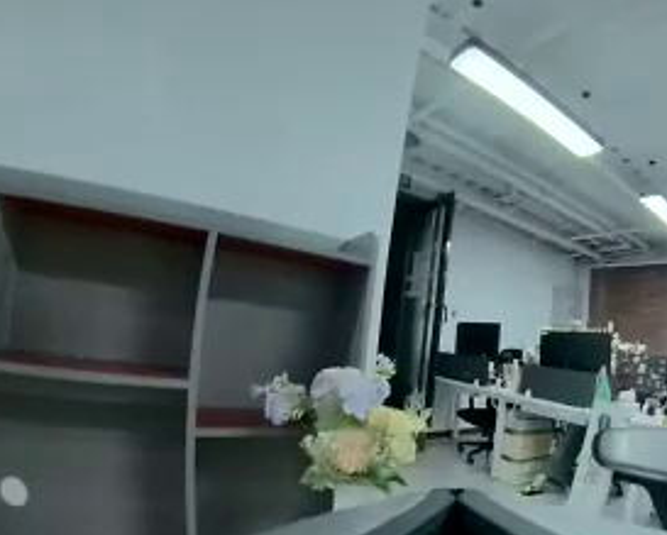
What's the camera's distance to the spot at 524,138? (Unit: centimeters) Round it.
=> ~259 cm
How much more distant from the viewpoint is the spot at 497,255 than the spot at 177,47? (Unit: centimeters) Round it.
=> ~329 cm
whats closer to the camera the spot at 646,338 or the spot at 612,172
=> the spot at 612,172
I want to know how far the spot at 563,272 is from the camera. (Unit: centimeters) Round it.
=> ~430 cm
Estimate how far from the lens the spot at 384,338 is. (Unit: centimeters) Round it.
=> ~375 cm
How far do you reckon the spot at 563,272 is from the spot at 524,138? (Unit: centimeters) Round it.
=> ~258 cm
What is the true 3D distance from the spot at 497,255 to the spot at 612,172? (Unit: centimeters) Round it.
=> ~173 cm
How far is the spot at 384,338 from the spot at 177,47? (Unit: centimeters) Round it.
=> ~340 cm
